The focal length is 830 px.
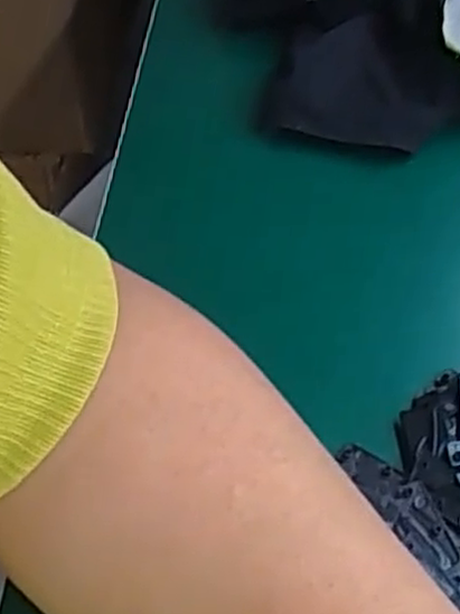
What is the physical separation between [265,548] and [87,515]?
2.07 inches

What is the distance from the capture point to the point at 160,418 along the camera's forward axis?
23.5cm

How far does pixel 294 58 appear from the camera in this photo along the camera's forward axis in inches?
17.71

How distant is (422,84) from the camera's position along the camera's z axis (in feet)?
1.384

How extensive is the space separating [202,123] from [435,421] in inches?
8.98

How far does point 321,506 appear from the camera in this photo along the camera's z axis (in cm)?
22.2

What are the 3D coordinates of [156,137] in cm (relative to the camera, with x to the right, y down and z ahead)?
(-4.2, -9.7, 47.9)

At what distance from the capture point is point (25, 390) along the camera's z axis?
231mm

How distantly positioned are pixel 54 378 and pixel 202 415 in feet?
0.140

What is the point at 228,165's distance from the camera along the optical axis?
467 millimetres

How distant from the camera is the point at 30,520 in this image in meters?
0.245

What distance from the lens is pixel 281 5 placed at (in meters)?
0.472

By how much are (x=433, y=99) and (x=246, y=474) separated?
0.880ft

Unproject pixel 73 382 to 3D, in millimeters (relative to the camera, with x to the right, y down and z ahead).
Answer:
(-44, 21, 236)

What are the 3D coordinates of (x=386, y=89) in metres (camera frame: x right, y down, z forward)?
(0.081, -0.113, 0.428)

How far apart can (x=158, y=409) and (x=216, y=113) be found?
0.852ft

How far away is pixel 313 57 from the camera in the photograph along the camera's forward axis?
1.474ft

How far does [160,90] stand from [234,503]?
0.308 metres
